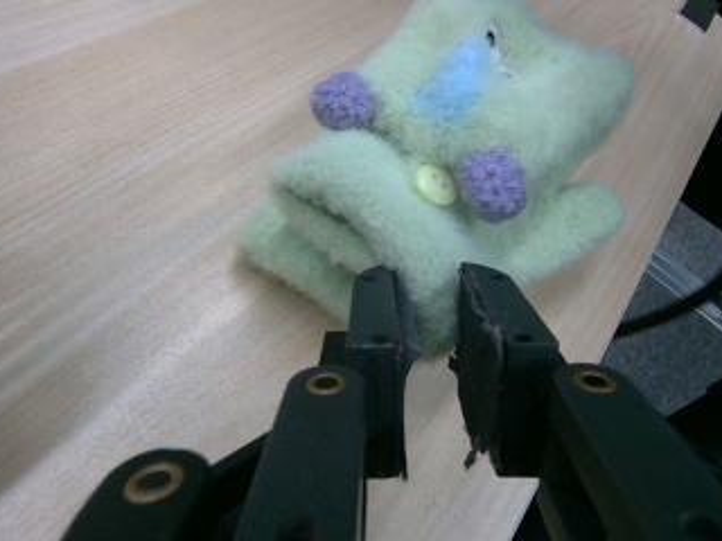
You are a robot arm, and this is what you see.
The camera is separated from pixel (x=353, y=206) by 9.5 cm.
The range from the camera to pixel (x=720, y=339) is 109.8 cm.
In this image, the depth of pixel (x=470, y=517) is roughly 12.1 cm.
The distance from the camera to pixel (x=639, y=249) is 18.5 cm.
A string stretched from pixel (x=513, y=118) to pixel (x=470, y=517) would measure 9.9 cm.
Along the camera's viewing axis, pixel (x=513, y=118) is 11.4 cm out.
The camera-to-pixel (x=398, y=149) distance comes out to 10.2 cm.
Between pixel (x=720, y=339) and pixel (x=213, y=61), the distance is 131.3 cm.
